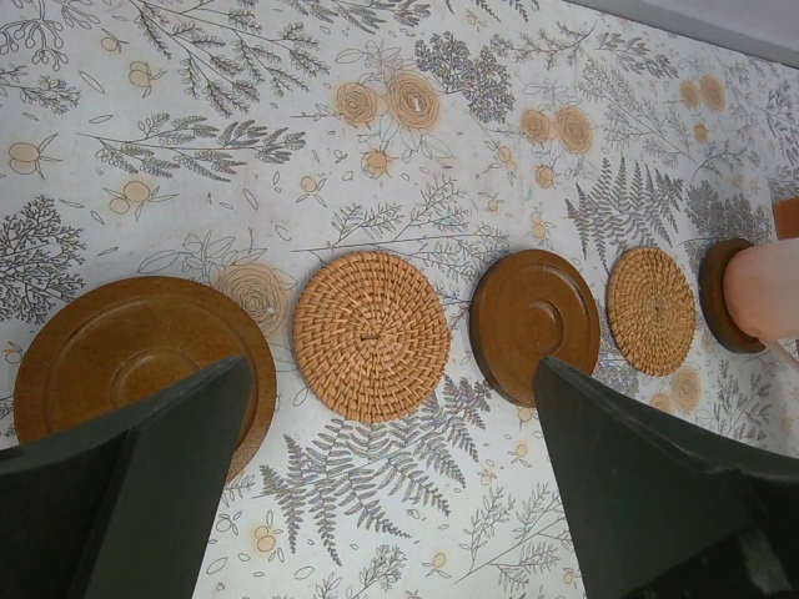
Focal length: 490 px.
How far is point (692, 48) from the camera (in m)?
0.479
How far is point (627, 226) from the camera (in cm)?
40.2
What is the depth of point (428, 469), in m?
0.293
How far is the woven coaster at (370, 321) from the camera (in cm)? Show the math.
Actual size ≈ 9.8 cm
Edge pixels: (339, 258), (402, 415)
Size in pixels = √((402 - 339)² + (415 - 258)²) = 169 px
Distance = focal length · actual size / size in pixels = 490 · 9.8 / 169 = 28.4 cm
